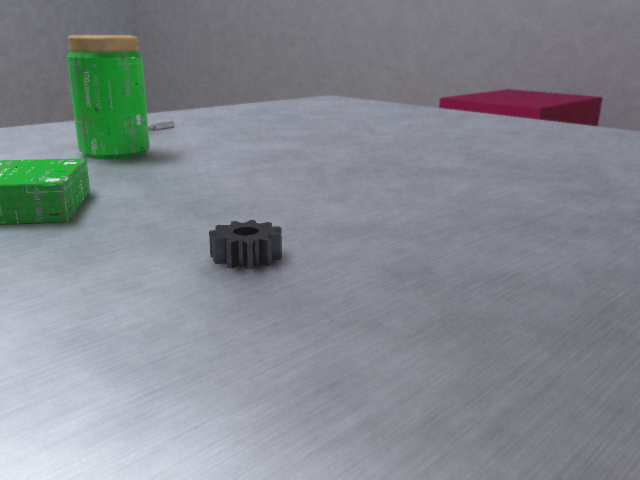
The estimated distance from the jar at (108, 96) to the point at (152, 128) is 193 mm.
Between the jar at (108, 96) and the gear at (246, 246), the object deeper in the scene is the jar.
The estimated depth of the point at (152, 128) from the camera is 804 mm.
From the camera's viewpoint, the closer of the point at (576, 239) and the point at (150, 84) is the point at (576, 239).
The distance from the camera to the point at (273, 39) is 3660 mm.
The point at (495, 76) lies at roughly 2937 mm from the camera.
